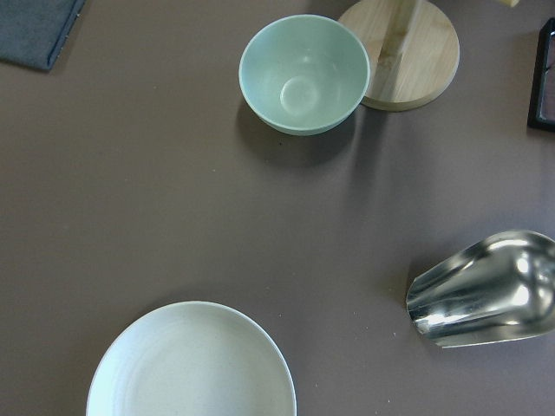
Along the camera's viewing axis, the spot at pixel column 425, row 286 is 15.3 inches out.
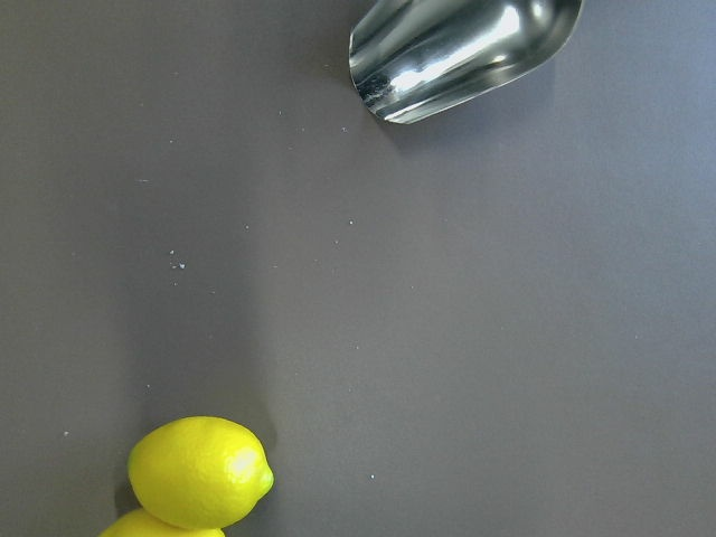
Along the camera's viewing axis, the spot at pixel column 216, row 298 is 13.9 inches out.
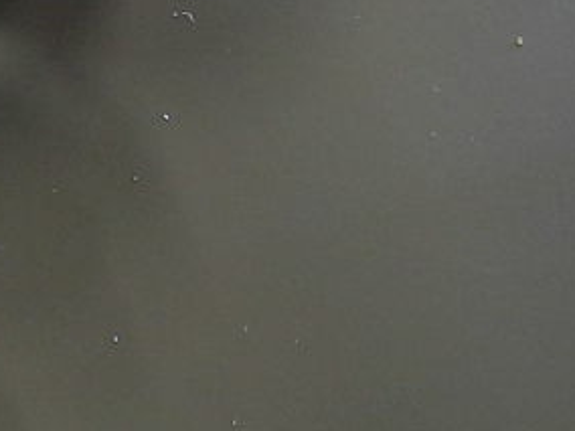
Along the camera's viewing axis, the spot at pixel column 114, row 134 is 17.8 inches out.
